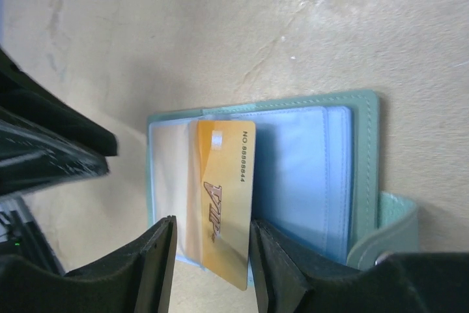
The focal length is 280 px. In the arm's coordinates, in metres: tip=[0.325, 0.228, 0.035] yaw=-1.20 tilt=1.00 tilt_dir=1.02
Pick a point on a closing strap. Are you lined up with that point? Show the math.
Closing strap: at (395, 225)
Spot straight below the gripper: (222, 227)
Error right in the picture ≈ 0.078 m
Error up in the picture ≈ 0.010 m
Picture right, in the arm's axes = (cos(yaw), sin(yaw)) = (cos(-1.20), sin(-1.20)) = (0.362, -0.932)
Picture up, in the arm's axes = (-sin(yaw), cos(yaw)) = (0.932, 0.362)
Move = error right × picture right + error up × picture up = 0.078 × (0.362, -0.932) + 0.010 × (0.932, 0.362) = (0.038, -0.069) m
New position = tip + move = (0.325, 0.228) + (0.038, -0.069) = (0.363, 0.159) m
Length of the move = √(0.038² + (-0.069)²) = 0.079 m
Lined up (within 0.02 m)? 0.079 ≥ 0.02, so no
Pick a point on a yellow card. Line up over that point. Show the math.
Yellow card: at (225, 176)
Spot straight below the gripper: (222, 227)
Error right in the picture ≈ 0.003 m
Error up in the picture ≈ 0.028 m
Picture right, in the arm's axes = (cos(yaw), sin(yaw)) = (cos(-1.20), sin(-1.20)) = (0.362, -0.932)
Picture up, in the arm's axes = (-sin(yaw), cos(yaw)) = (0.932, 0.362)
Move = error right × picture right + error up × picture up = 0.003 × (0.362, -0.932) + 0.028 × (0.932, 0.362) = (0.027, 0.007) m
New position = tip + move = (0.325, 0.228) + (0.027, 0.007) = (0.352, 0.235) m
Length of the move = √(0.027² + 0.007²) = 0.028 m
Already lined up (within 0.02 m)? 0.028 ≥ 0.02, so no
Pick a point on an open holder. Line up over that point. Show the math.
Open holder: at (303, 176)
Spot straight below the gripper: (222, 227)
Error right in the picture ≈ 0.042 m
Error up in the picture ≈ 0.028 m
Picture right, in the arm's axes = (cos(yaw), sin(yaw)) = (cos(-1.20), sin(-1.20)) = (0.362, -0.932)
Picture up, in the arm's axes = (-sin(yaw), cos(yaw)) = (0.932, 0.362)
Move = error right × picture right + error up × picture up = 0.042 × (0.362, -0.932) + 0.028 × (0.932, 0.362) = (0.041, -0.029) m
New position = tip + move = (0.325, 0.228) + (0.041, -0.029) = (0.366, 0.199) m
Length of the move = √(0.041² + (-0.029)²) = 0.050 m
Already lined up (within 0.02 m)? 0.050 ≥ 0.02, so no
